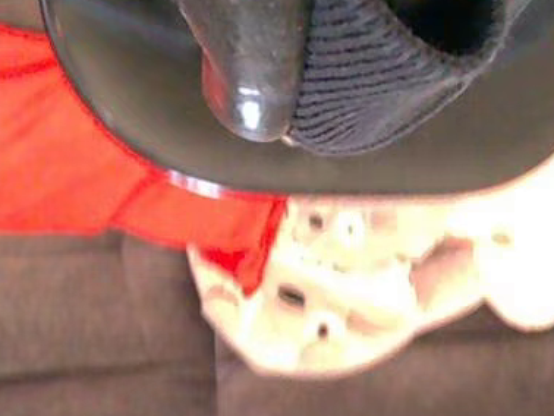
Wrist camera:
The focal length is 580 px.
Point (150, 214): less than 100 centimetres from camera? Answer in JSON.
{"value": true}
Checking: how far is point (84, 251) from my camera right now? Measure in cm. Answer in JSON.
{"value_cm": 89.0}
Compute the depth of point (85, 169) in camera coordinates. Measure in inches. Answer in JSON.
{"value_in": 27.9}
